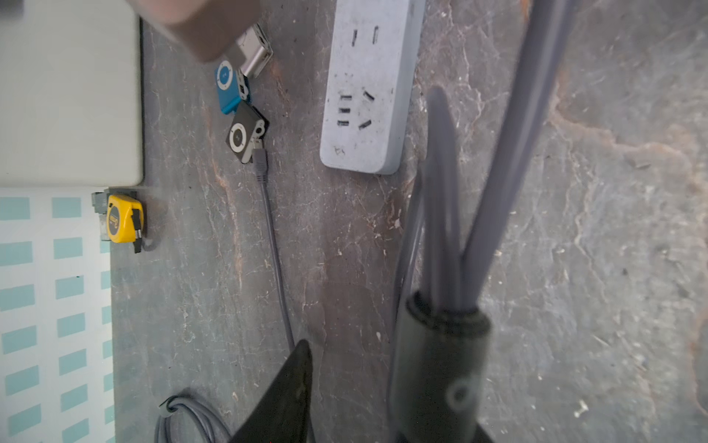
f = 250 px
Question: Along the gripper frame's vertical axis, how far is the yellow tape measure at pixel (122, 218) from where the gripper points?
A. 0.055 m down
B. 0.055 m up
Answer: A

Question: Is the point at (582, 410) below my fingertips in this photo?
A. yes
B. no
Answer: A

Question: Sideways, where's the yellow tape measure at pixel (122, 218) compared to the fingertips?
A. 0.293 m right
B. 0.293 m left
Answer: B

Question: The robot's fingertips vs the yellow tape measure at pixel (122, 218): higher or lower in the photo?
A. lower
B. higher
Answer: A

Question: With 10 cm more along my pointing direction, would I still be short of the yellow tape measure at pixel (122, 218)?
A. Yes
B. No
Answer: A

